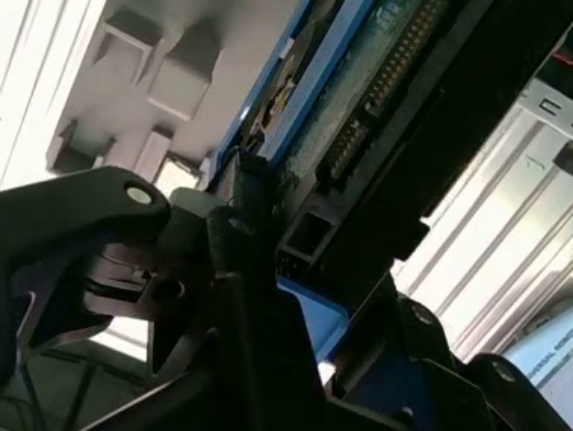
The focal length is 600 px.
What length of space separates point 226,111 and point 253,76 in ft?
0.116

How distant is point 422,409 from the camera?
98mm

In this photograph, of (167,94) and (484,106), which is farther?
(167,94)

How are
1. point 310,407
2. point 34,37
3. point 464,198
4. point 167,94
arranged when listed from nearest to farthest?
point 310,407
point 167,94
point 34,37
point 464,198

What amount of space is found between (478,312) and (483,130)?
51.3cm

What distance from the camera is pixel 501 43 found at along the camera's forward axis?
4.17 inches

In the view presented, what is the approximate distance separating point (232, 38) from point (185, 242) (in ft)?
1.217

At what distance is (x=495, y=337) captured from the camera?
604 mm

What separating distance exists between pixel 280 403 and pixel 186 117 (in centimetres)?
28.5

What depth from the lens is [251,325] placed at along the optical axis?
0.296 ft

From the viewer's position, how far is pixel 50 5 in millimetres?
451

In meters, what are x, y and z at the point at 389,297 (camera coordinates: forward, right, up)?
(0.133, 0.023, -0.018)

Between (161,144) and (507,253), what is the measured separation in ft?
1.079

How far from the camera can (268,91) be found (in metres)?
0.200

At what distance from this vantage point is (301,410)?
0.262 feet

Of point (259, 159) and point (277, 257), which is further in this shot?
point (259, 159)

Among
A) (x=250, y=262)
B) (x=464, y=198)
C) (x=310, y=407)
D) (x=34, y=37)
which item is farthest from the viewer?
(x=464, y=198)

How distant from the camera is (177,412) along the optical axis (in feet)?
0.253

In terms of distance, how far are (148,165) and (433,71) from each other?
0.409 metres

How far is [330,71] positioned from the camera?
14.3cm

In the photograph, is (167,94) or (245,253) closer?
(245,253)

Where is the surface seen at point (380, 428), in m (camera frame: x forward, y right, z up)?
(0.090, 0.014, -0.032)

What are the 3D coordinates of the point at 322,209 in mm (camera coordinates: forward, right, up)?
(121, 7, 1)
